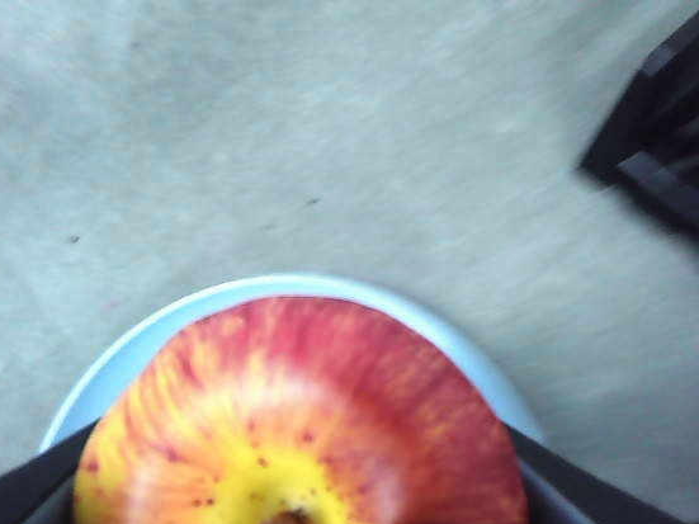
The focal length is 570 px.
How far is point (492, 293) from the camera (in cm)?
25.8
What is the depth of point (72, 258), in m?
0.283
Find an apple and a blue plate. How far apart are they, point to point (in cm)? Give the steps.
Apple: at (297, 428), depth ~ 8.0 cm
Blue plate: at (122, 362), depth ~ 23.8 cm
Offset in the image plane ~ 7.5 cm
Depth offset = 23.8 - 8.0 = 15.8 cm
Distance = sqrt(offset in the image plane**2 + depth offset**2) = sqrt(7.5**2 + 15.8**2) = 17.5 cm
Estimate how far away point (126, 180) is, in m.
0.295
